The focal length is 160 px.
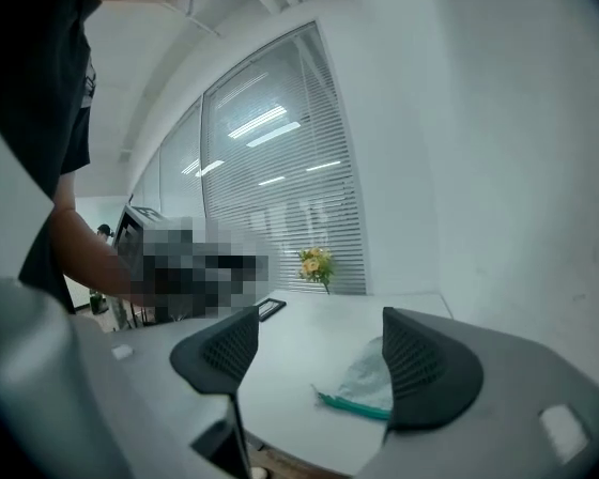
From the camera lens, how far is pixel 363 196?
62.2cm

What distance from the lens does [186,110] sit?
118.5 centimetres

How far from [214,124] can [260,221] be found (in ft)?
2.941

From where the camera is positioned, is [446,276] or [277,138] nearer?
[446,276]

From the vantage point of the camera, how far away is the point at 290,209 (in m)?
0.815

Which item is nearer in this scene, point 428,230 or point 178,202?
point 428,230

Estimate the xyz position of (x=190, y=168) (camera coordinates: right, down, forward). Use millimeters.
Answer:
(-959, -597, 1210)

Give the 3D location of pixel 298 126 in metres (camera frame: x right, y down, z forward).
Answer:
(-0.014, -0.570, 0.711)

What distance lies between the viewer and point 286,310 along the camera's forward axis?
2.233ft

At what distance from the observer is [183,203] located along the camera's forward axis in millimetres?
1341

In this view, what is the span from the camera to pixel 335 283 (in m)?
0.764

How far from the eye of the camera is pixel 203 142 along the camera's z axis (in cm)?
108.8

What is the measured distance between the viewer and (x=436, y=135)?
0.418m

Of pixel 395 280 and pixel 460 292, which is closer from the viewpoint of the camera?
pixel 460 292

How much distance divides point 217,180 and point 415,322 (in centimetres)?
127.0

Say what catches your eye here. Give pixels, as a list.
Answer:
- pouch [362,386]

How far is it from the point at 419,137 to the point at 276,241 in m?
0.843

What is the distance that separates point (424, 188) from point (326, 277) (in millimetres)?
550
